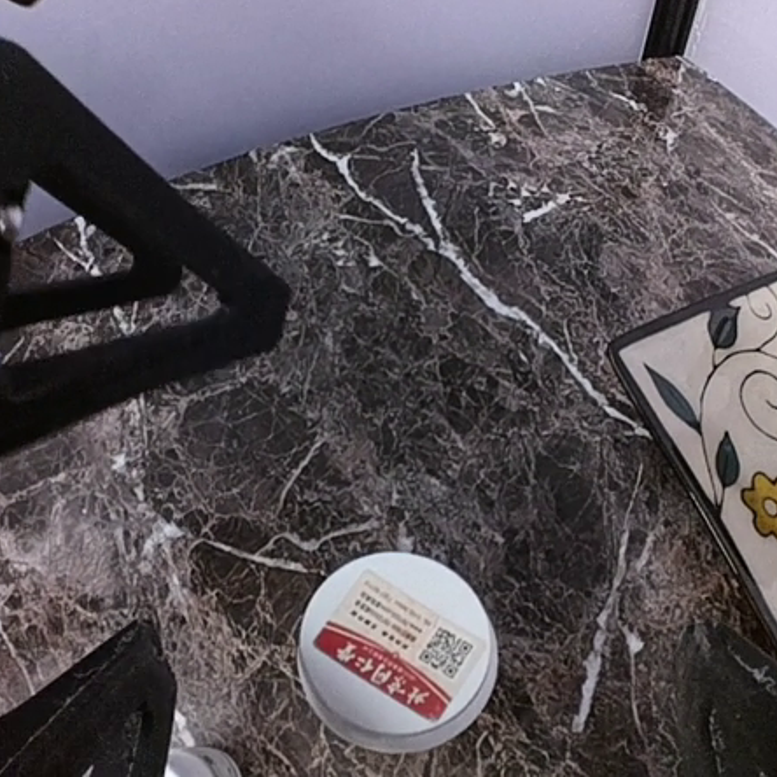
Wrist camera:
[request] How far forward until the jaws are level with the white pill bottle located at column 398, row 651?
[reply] 13 mm.
